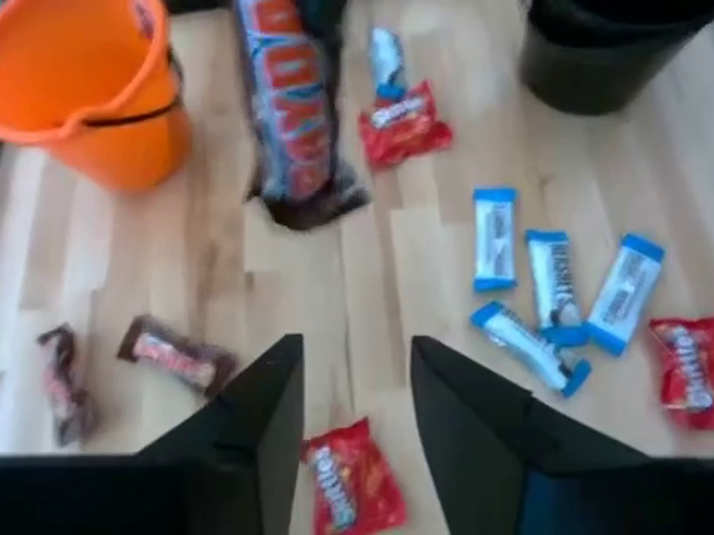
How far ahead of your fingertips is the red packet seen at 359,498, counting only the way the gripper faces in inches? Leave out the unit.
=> 6.7
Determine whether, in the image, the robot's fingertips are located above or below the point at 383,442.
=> above
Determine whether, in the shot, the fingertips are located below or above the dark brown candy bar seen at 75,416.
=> above
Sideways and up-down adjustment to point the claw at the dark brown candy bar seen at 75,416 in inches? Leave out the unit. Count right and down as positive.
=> [-8.0, 7.3]
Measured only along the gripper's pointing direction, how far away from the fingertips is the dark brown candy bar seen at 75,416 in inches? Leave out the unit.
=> 8.8
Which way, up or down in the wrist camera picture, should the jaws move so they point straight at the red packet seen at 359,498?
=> down
